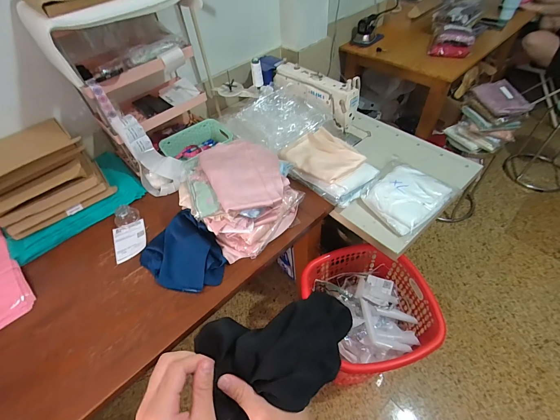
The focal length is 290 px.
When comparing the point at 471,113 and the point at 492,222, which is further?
the point at 492,222

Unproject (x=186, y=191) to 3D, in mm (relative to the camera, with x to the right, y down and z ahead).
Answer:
(-282, -56, 861)

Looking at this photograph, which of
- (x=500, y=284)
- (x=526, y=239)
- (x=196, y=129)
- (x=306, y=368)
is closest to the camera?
(x=306, y=368)

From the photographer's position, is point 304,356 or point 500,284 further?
point 500,284

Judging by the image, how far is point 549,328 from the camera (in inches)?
56.45

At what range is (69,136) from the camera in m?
0.971

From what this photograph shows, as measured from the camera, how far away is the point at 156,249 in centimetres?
89.4

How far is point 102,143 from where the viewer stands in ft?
3.912

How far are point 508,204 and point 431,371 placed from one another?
129.6 cm

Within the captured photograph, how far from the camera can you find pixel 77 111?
3.571 feet

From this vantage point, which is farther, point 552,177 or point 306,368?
point 552,177

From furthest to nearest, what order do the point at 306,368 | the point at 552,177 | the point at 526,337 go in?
the point at 552,177 → the point at 526,337 → the point at 306,368

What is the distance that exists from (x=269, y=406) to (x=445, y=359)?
1.417 metres

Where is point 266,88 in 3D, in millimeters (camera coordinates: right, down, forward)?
(-61, -547, 1287)

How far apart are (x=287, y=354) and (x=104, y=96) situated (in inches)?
37.57

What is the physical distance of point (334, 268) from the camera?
120.5cm

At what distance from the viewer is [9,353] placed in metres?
0.741

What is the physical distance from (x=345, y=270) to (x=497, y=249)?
1.138 metres

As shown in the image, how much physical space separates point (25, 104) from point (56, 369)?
0.863 m

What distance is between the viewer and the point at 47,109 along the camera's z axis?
3.370 feet

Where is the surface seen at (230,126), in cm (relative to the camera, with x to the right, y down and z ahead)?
(-21.7, -36.3, 124.7)

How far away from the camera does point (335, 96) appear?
113.4 centimetres

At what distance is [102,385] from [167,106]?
93.2cm
